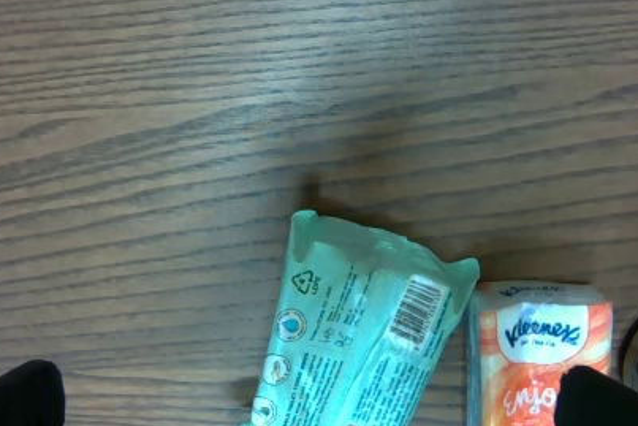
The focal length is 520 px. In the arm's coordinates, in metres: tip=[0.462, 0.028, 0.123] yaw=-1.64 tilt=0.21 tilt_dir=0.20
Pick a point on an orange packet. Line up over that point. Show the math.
Orange packet: at (542, 323)
Spot straight below the gripper: (331, 226)
Gap right in the picture: about 0.081 m
Gap up in the picture: about -0.034 m
Picture right, in the arm's axes = (cos(yaw), sin(yaw)) = (cos(-1.64), sin(-1.64)) = (-0.069, -0.998)
Picture up, in the arm's axes = (-sin(yaw), cos(yaw)) = (0.998, -0.069)
Move = gap right * picture right + gap up * picture up = 0.081 * (-0.069, -0.998) + (-0.034) * (0.998, -0.069) = (-0.040, -0.078) m
Goal = tip + move = (0.462, 0.028) + (-0.040, -0.078) = (0.422, -0.050) m
Length of the move = sqrt((-0.040)^2 + (-0.078)^2) = 0.088 m
Lined up before moving (within 0.02 m)? 0.088 >= 0.02, so no
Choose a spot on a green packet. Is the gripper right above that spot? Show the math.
Green packet: at (372, 296)
Spot straight below the gripper: (331, 226)
Gap right in the picture: about 0.017 m
Gap up in the picture: about -0.027 m
Picture right, in the arm's axes = (cos(yaw), sin(yaw)) = (cos(-1.64), sin(-1.64)) = (-0.069, -0.998)
Picture up, in the arm's axes = (-sin(yaw), cos(yaw)) = (0.998, -0.069)
Move = gap right * picture right + gap up * picture up = 0.017 * (-0.069, -0.998) + (-0.027) * (0.998, -0.069) = (-0.028, -0.015) m
Goal = tip + move = (0.462, 0.028) + (-0.028, -0.015) = (0.434, 0.013) m
Length of the move = sqrt((-0.028)^2 + (-0.015)^2) = 0.032 m
Lined up (within 0.02 m)? 0.032 >= 0.02, so no
